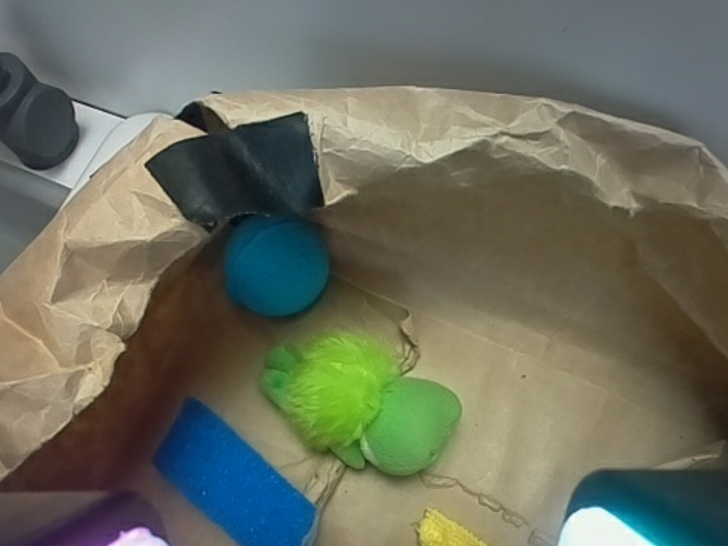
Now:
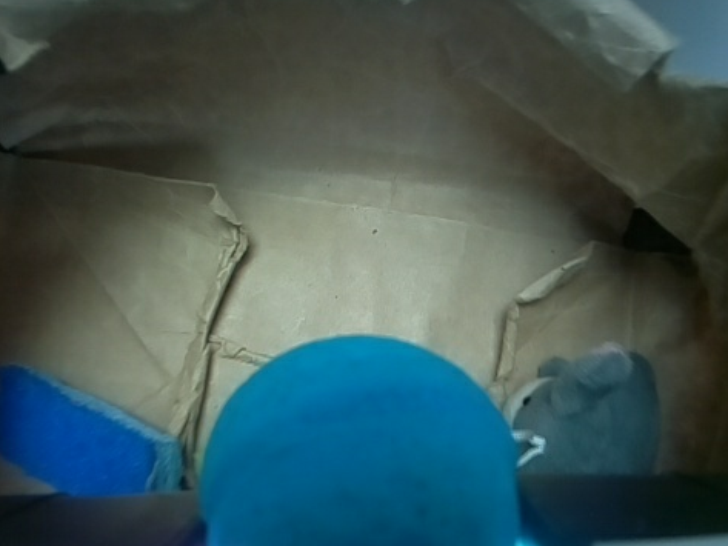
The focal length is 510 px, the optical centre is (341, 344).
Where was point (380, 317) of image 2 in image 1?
[511, 454]
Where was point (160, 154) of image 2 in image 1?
[358, 263]
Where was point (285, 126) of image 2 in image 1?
[471, 269]
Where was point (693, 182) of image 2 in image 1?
out of view
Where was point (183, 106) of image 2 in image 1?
[392, 232]
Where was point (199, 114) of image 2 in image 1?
[402, 241]
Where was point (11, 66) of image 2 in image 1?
[328, 202]
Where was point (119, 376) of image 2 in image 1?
[270, 438]
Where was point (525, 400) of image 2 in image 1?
out of view
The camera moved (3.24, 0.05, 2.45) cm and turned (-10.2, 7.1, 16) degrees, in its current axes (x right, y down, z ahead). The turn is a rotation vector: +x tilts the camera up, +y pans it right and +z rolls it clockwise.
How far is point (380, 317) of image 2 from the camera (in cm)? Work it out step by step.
Same point in image 1: (511, 454)
Lens distortion: small
Without the rotation = (511, 454) rotated by (10.2, -7.1, -16) degrees = (452, 321)
Shift in x = 452 - 380 = 72 px
Pixels from centre = 452 - 341 = 111 px
Depth = (focal length × move right - pixels from centre × move ahead) / shift = (510 × 3.24 - 111 × 2.45) / 72 = (1652.4 - 271.95) / 72 = 1380.45 / 72 = 19.2 cm
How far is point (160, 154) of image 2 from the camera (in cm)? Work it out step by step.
Same point in image 1: (358, 263)
Lens distortion: small
Without the rotation = (358, 263) rotated by (10.2, -7.1, -16) degrees = (257, 174)
Shift in x = 257 - 160 = 97 px
Pixels from centre = 257 - 341 = -84 px
Depth = (focal length × move right - pixels from centre × move ahead) / shift = (510 × 3.24 - (-84) × 2.45) / 97 = (1652.4 - (-205.8)) / 97 = 1858.2 / 97 = 19.2 cm
